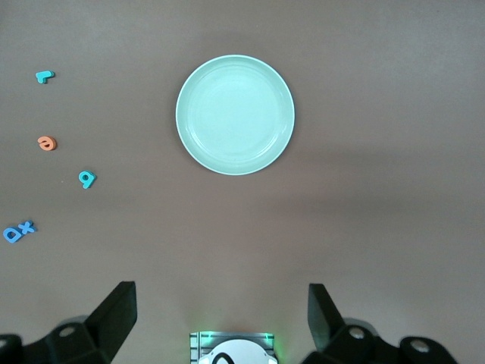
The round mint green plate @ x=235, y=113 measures 19.8 cm across.
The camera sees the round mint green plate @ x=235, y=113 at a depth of 50.7 cm.
